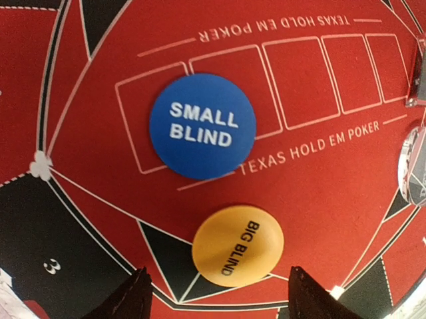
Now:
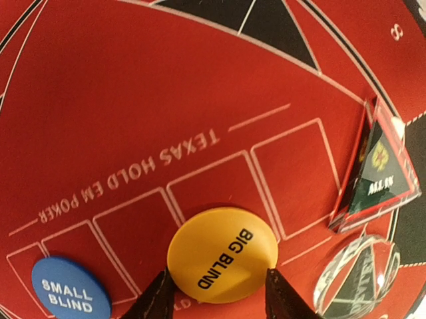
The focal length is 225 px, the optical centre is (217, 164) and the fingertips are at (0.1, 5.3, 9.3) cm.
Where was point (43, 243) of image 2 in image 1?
[191, 63]
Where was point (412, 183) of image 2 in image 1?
out of view
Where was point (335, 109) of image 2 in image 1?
[402, 34]
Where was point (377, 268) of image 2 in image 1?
out of view
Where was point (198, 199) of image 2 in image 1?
[339, 53]
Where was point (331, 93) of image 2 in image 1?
[400, 24]
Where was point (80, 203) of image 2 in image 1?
[254, 31]
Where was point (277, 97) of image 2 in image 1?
[375, 14]
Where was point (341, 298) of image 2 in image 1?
[416, 176]
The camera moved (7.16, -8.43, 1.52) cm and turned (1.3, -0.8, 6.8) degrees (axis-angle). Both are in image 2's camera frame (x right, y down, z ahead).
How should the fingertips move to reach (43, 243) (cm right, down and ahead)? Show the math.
Match in image 1: (191, 63)
Lens distortion: too large to triangulate
Depth ≈ 8.5 cm
Right of the camera ≈ -8.8 cm
Down from the camera ≈ 4.0 cm
From the fingertips = (right, down, depth) - fingertips = (-8.8, 4.0, 8.5) - (0.1, 5.3, 9.3) = (-8.9, -1.3, -0.8) cm
Is that point where the fingertips would close? no
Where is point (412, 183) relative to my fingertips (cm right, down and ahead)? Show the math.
Match in image 1: out of view, so can't triangulate
Depth ≈ 9.7 cm
Right of the camera ≈ 11.4 cm
Down from the camera ≈ 1.1 cm
From the fingertips = (right, down, depth) - fingertips = (11.4, 1.1, 9.7) - (0.1, 5.3, 9.3) = (11.3, -4.2, 0.4) cm
Is that point where the fingertips would close? no
